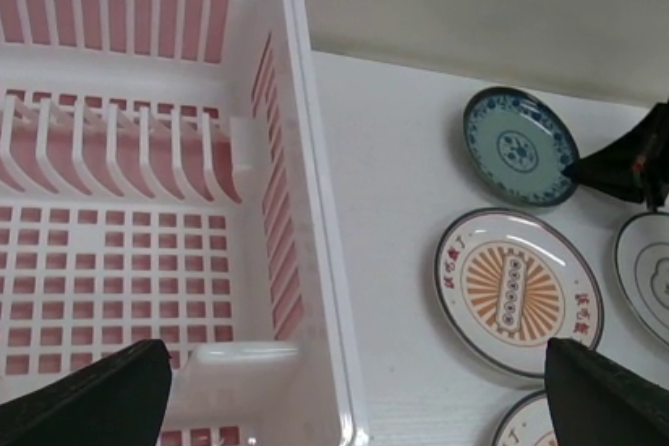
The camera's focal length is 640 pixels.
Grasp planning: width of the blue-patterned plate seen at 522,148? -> Looks like 5.9 in.
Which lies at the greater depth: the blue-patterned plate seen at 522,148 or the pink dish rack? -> the blue-patterned plate
